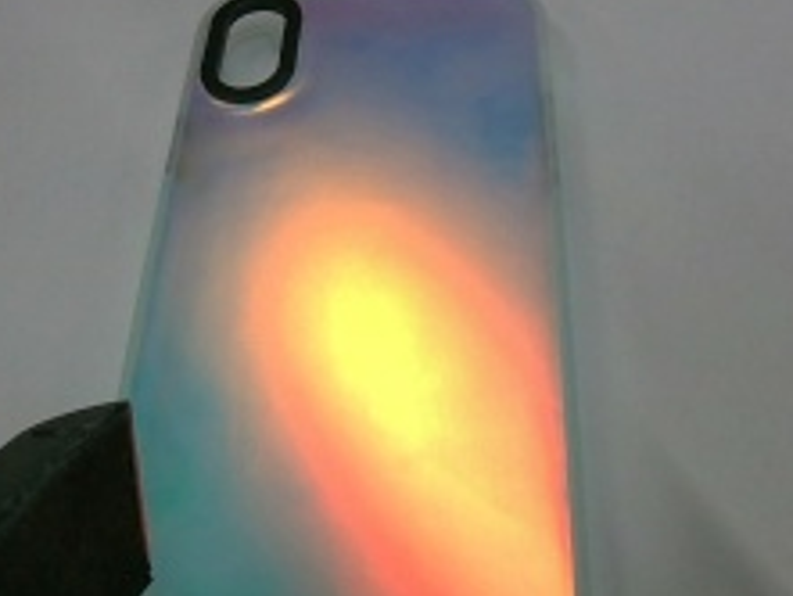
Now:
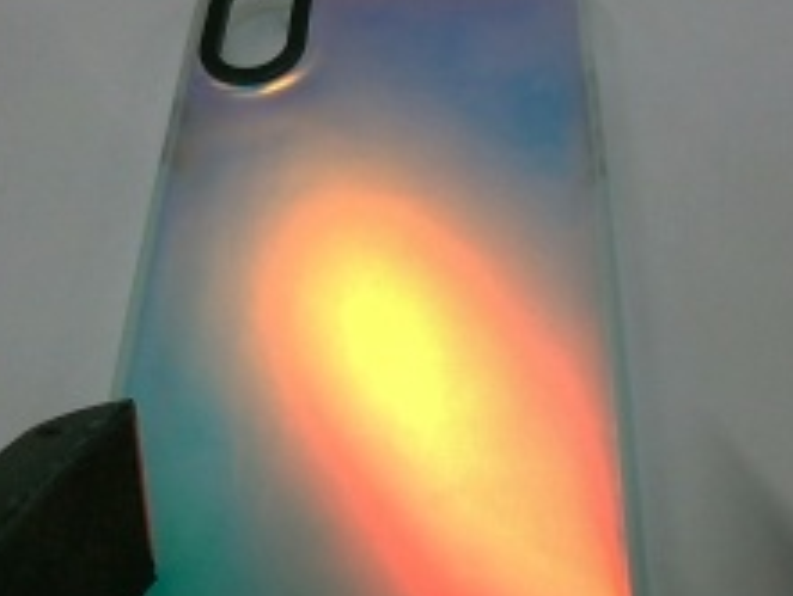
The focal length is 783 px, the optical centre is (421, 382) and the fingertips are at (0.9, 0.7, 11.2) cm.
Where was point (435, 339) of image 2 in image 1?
[409, 325]
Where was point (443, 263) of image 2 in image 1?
[416, 260]
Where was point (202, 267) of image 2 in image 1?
[203, 265]
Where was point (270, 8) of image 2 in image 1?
[264, 34]
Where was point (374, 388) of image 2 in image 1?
[354, 368]
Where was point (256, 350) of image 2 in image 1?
[250, 336]
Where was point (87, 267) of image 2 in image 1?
[99, 265]
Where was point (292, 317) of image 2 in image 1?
[283, 308]
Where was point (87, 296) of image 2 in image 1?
[99, 290]
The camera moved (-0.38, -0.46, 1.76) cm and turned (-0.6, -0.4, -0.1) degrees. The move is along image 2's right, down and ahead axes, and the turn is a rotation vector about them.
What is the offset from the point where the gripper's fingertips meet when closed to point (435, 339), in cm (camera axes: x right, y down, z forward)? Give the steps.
Match in image 1: (409, 325)
Lens distortion: small
Without the rotation = (409, 325) rotated by (0.6, 0.4, 0.1) degrees = (415, 317)
Disparity in y = 317 − 339 = -22 px
Pixels from centre = 317 − 382 = -65 px
Depth = (focal length × move down − pixels from centre × move ahead) ÷ disparity = (783 × (-0.46) − (-65) × 1.76) ÷ (-22) = (-360.18 − (-114.4)) ÷ (-22) = -245.78 ÷ (-22) = 11.2 cm
Right of the camera = (x − centre x) × depth ÷ focal length = (435 − 421) × 11.2 ÷ 783 = 0.2 cm
Down from the camera = (y − centre y) × depth ÷ focal length = (339 − 382) × 11.2 ÷ 783 = -0.6 cm
From the fingertips = (right, down, depth) − fingertips = (0.2, -0.6, 11.2) − (0.9, 0.7, 11.2) = (-0.7, -1.3, 0.0) cm
If I closed now, would that point be between the fingertips? maybe
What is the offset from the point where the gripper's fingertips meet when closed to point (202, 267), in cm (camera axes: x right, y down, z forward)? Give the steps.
Match in image 1: (203, 265)
Lens distortion: small, but there's too little parallax to triangulate reliably
Depth ≈ 12.9 cm
Right of the camera = (x − centre x) × depth ÷ focal length = (202 − 421) × 12.9 ÷ 783 = -3.6 cm
Down from the camera = (y − centre y) × depth ÷ focal length = (267 − 382) × 12.9 ÷ 783 = -1.9 cm
From the fingertips = (right, down, depth) − fingertips = (-3.6, -1.9, 12.9) − (0.9, 0.7, 11.2) = (-4.5, -2.6, 1.7) cm
If I closed now, would that point be between the fingertips? no
